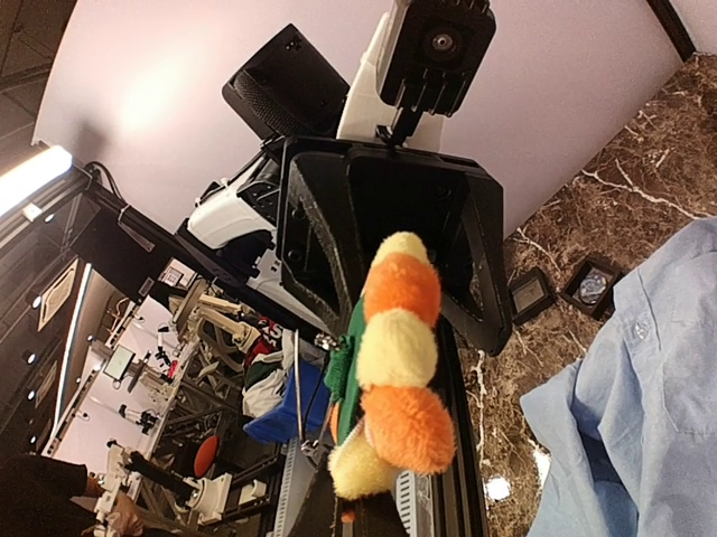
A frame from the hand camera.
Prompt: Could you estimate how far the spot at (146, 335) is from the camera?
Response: 349.1 cm.

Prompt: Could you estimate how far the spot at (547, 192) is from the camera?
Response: 63.1 cm.

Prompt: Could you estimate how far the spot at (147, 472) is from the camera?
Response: 88.9 cm.

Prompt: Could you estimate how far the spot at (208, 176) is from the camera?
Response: 68.1 cm.

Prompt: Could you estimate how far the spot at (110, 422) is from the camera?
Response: 295.9 cm.

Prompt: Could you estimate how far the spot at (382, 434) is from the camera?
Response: 6.3 cm.

